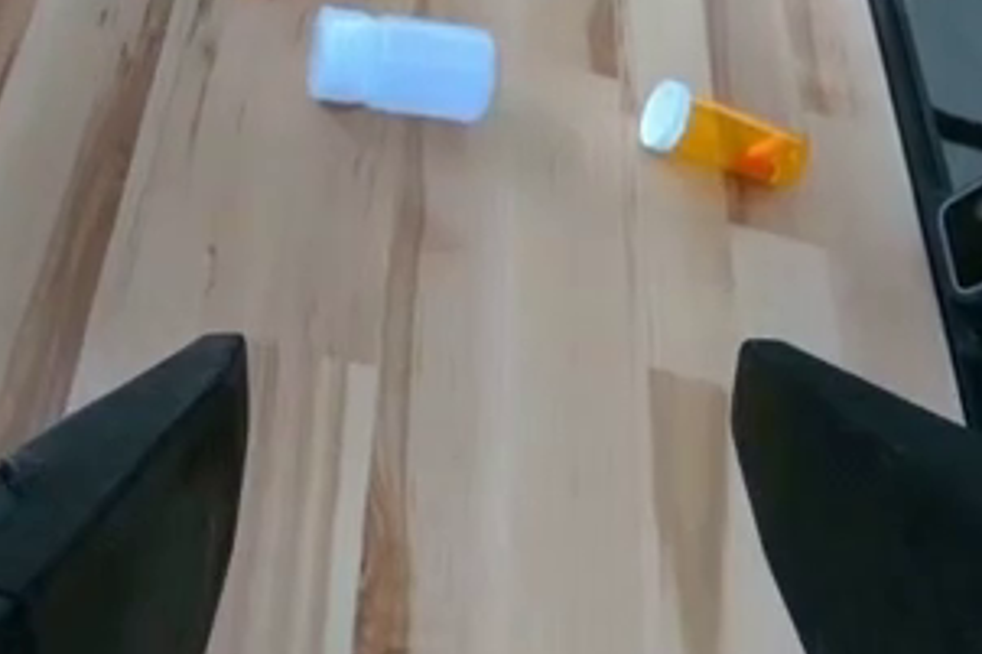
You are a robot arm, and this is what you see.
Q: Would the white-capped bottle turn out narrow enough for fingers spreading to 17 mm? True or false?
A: False
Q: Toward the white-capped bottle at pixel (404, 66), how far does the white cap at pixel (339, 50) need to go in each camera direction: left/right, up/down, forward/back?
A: Right: 22 mm / down: 5 mm / forward: 3 mm
